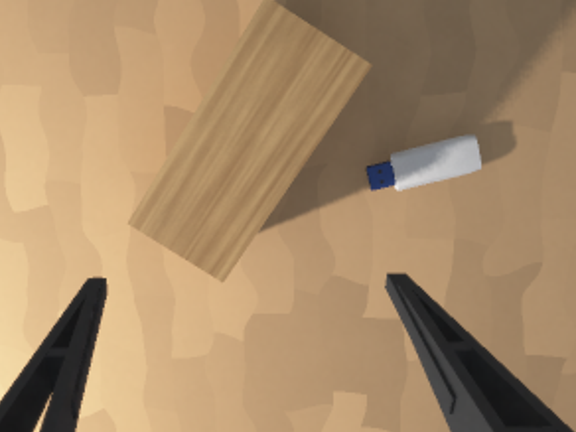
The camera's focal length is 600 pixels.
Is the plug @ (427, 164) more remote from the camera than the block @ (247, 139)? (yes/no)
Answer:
Yes
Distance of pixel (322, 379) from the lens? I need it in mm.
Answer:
340
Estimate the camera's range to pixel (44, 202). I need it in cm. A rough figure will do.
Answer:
31
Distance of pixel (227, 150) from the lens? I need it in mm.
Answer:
249
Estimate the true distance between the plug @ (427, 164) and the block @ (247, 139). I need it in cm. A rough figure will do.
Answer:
10
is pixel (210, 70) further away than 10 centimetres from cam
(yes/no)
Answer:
Yes
